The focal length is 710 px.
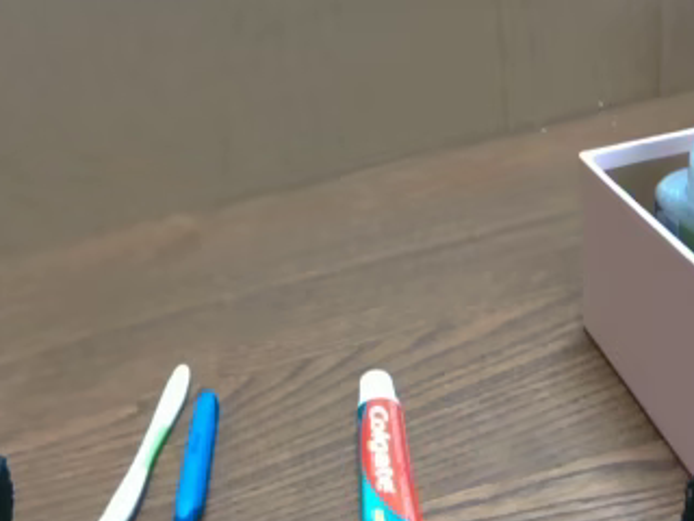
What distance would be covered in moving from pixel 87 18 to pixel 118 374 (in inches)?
10.77

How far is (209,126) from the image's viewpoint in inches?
22.82

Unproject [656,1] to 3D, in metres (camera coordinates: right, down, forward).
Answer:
(0.262, -0.220, 0.592)

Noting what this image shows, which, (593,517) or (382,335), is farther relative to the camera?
(382,335)

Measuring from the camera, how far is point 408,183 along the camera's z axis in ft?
1.911

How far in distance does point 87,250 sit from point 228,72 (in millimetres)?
189

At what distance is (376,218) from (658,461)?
28.9cm

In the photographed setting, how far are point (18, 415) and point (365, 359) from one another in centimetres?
20.6

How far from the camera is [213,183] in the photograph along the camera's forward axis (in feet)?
1.988

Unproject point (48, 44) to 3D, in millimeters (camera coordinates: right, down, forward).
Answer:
(-226, -163, 527)

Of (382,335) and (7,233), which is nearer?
(382,335)

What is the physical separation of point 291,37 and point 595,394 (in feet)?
1.186

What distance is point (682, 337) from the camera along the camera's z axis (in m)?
0.267

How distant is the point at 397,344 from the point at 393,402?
2.85 inches

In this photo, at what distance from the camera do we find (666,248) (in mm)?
261

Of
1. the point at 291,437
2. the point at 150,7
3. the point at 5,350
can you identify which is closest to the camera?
the point at 291,437

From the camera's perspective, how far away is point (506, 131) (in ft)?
2.060

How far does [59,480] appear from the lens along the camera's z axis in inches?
14.07

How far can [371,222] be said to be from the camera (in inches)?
21.16

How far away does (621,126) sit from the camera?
0.599 metres

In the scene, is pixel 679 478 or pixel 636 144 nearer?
pixel 679 478

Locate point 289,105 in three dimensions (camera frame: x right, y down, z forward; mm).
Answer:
(-48, -129, 583)

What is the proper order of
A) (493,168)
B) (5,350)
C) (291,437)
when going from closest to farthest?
(291,437), (5,350), (493,168)
